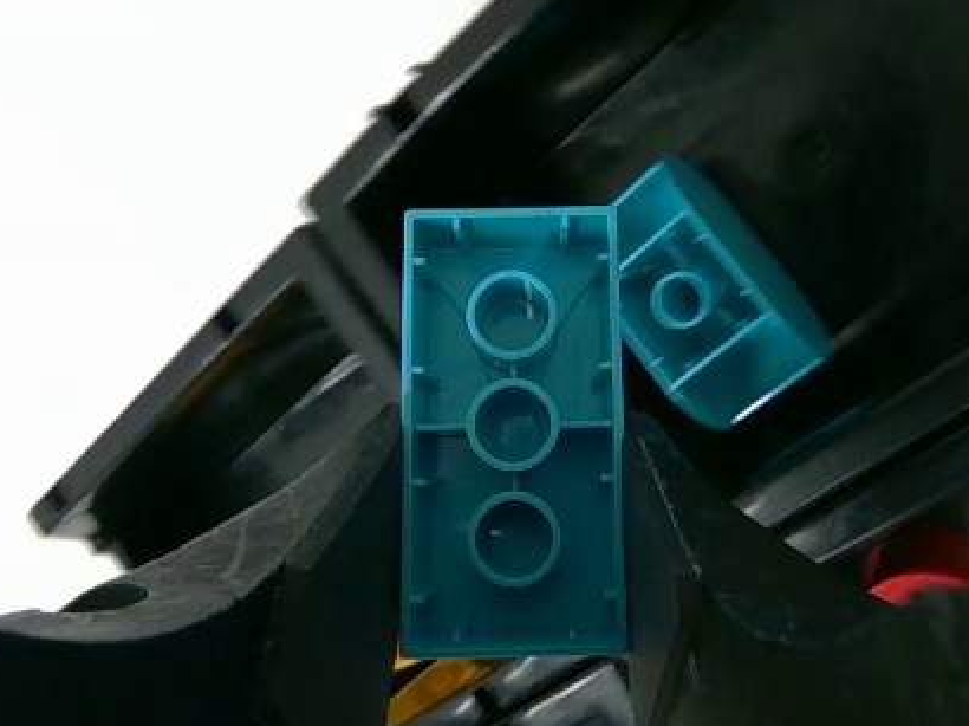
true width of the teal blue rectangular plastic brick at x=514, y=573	31 mm.
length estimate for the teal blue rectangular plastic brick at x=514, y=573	62 mm.
